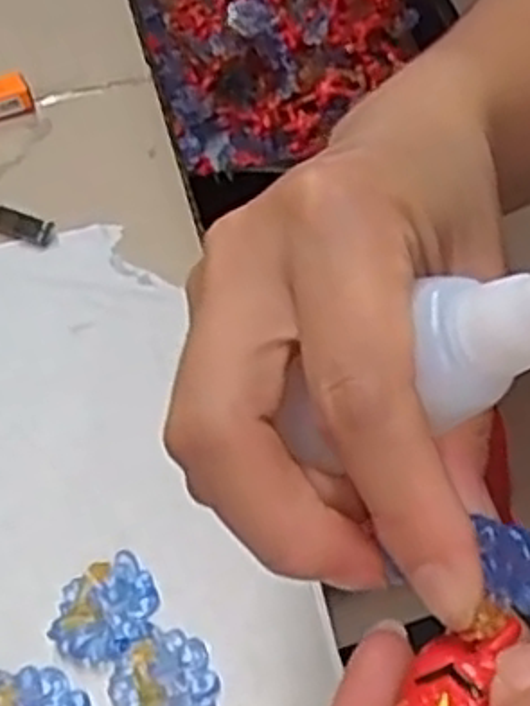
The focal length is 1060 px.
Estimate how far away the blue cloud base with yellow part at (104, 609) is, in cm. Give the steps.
Endpoints: (58, 651), (150, 575)
Actual size: about 3.9 cm
Size in pixels = sqrt((150 - 58)^2 + (651 - 575)^2) = 119 px
Distance = focal length * actual size / size in pixels = 1060 * 3.9 / 119 = 34.7 cm
